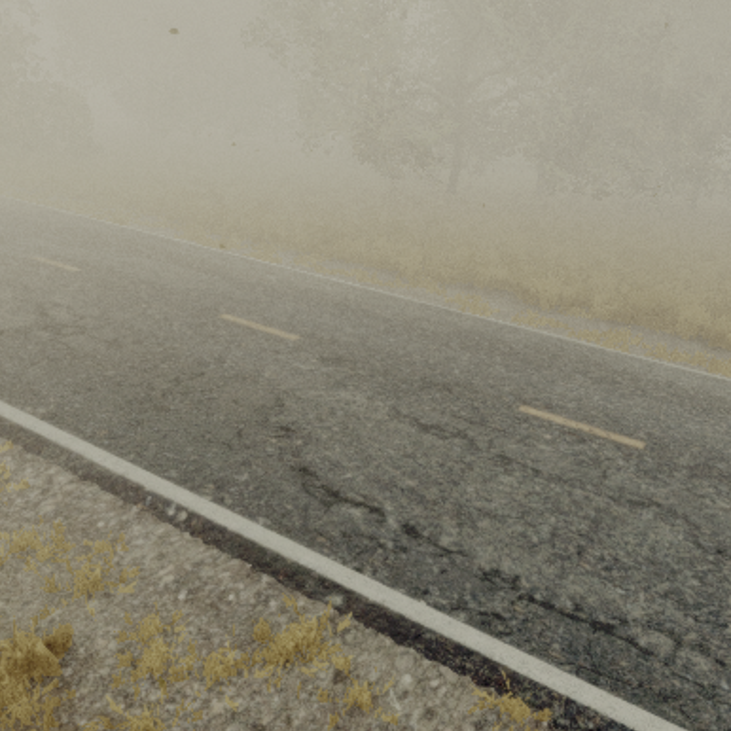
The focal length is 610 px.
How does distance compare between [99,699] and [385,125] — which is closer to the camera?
[99,699]

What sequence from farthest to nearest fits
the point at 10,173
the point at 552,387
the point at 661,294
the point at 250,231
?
the point at 10,173 > the point at 250,231 > the point at 661,294 > the point at 552,387

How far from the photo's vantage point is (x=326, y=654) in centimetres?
405

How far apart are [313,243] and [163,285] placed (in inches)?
213

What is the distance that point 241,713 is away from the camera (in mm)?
3717

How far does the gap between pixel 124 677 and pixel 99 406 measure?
364cm

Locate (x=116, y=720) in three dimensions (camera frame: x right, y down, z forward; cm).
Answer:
(-150, 216, 364)

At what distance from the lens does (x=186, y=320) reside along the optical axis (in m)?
9.45

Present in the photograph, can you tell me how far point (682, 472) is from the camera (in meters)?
6.24

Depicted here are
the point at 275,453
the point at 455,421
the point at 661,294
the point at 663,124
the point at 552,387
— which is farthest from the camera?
the point at 663,124

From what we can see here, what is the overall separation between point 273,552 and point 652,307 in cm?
1040

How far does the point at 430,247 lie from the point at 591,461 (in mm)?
9674

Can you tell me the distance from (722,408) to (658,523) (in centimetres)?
352

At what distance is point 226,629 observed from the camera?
170 inches

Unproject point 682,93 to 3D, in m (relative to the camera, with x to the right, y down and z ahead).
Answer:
(13.75, -11.65, 26.08)

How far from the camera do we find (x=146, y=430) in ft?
21.3

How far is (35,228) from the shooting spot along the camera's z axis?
1443cm

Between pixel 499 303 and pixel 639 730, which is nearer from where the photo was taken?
pixel 639 730

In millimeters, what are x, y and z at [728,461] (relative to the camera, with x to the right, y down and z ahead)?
(4101, 1089, 6532)

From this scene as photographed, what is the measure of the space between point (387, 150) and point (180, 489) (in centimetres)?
1925

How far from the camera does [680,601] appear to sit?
177 inches

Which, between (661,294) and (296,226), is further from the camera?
(296,226)
